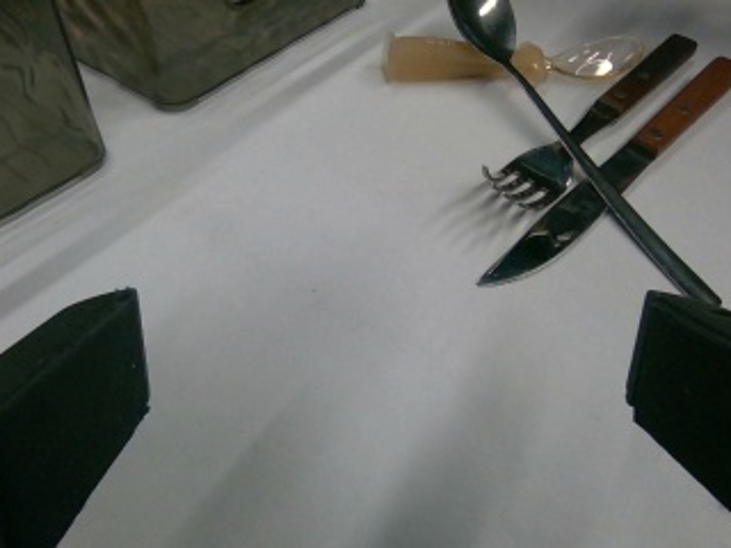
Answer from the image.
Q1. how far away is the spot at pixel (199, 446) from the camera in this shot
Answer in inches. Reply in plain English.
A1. The camera is separated from the spot at pixel (199, 446) by 4.9 in.

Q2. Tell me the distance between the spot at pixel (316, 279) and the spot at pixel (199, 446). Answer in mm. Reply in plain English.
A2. Taking depth into account, the spot at pixel (316, 279) and the spot at pixel (199, 446) are 62 mm apart.

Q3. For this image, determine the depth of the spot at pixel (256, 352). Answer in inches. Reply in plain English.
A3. The spot at pixel (256, 352) has a depth from the camera of 5.6 in.

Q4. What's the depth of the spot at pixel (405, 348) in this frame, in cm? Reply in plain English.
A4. The z-distance from the camera to the spot at pixel (405, 348) is 15.0 cm.

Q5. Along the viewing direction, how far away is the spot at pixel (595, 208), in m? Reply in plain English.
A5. The estimated depth of the spot at pixel (595, 208) from the camera is 0.194 m.

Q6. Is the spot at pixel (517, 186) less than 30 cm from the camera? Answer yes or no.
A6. Yes

